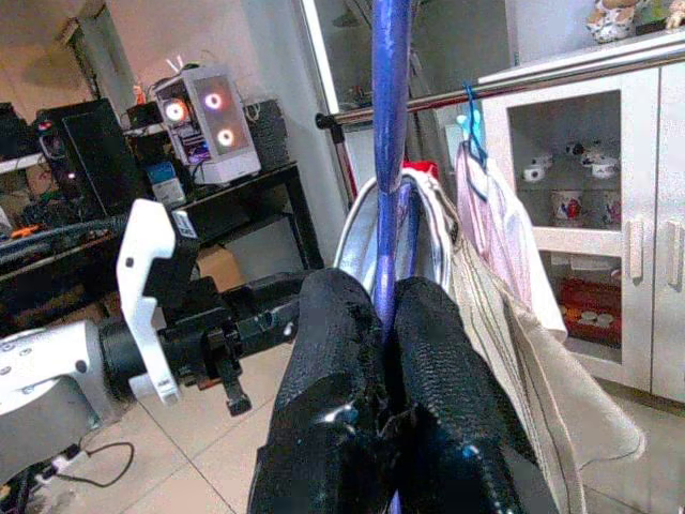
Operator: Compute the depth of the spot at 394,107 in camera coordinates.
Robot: Its depth is about 77 mm.
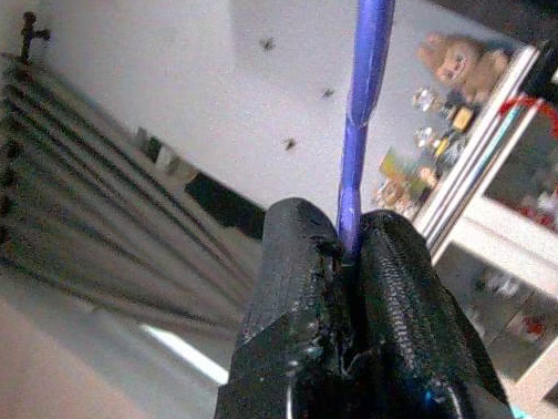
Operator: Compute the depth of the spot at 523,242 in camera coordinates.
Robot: Its depth is about 924 mm.
